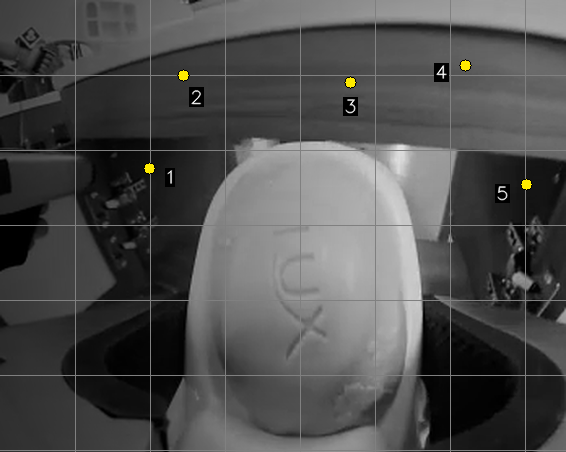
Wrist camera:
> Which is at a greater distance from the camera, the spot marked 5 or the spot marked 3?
the spot marked 5
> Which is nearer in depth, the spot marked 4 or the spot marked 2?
the spot marked 4
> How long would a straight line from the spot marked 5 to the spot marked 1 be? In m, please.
0.54 metres
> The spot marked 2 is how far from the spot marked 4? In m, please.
0.19 metres
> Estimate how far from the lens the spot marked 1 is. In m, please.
0.41 metres
